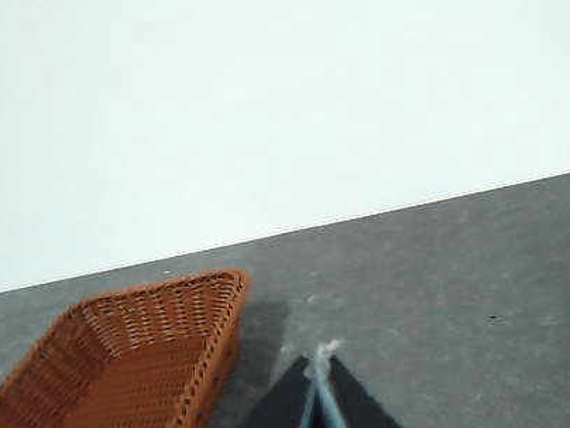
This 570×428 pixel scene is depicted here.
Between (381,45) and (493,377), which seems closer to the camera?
(493,377)

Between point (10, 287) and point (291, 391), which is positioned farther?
point (10, 287)

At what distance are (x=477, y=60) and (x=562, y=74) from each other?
97 millimetres

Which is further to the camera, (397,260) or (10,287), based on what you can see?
(10,287)

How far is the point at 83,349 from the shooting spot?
609 millimetres

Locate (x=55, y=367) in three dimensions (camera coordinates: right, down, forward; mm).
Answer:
(-202, 136, 571)

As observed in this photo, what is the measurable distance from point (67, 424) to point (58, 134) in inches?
15.63

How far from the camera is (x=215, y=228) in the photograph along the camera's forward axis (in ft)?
2.760

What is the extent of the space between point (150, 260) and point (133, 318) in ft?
0.814

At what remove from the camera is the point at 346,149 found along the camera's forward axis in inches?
30.62

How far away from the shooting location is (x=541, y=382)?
0.442 metres

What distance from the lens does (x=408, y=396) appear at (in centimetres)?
47.1

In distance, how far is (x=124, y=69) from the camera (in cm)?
77.1

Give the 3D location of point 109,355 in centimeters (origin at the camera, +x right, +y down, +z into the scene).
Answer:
(-17.1, 13.8, 62.7)

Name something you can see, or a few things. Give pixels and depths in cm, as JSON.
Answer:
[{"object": "empty basket", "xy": [103, 396], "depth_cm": 56.7}]

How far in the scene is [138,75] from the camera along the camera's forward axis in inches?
30.40

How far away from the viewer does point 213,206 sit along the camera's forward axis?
32.64 inches
